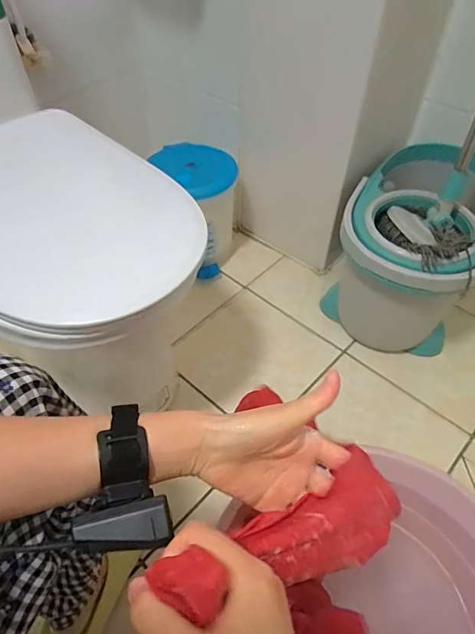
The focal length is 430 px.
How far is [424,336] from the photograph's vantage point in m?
1.015

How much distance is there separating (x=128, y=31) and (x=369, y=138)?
2.388 ft

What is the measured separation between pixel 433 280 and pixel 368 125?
47.6 cm

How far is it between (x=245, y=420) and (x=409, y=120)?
1.032 m

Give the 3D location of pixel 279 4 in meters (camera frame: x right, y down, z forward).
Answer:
(0.110, -0.832, 1.212)

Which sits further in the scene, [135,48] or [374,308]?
[135,48]

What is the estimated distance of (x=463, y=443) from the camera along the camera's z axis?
2.961 feet

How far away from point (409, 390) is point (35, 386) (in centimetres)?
83.7

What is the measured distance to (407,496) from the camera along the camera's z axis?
2.226 feet

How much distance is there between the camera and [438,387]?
98.7cm

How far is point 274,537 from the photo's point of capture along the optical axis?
298 mm

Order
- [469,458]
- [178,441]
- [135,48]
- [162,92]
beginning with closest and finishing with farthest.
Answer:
[178,441]
[469,458]
[135,48]
[162,92]

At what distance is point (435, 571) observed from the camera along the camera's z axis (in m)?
0.678

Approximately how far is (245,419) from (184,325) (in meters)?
0.768

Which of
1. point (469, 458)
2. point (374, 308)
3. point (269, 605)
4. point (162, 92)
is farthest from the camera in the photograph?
point (162, 92)

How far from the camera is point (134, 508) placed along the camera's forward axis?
0.998ft

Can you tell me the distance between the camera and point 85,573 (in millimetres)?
471

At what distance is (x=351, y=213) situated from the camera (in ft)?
3.101

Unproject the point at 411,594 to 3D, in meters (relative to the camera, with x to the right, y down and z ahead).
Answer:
(0.272, 0.436, 0.675)

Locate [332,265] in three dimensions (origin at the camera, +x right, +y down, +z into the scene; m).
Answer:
(0.260, -0.139, 1.218)

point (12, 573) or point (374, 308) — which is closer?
point (12, 573)

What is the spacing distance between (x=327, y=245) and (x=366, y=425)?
51.2 cm

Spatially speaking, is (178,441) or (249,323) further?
(249,323)
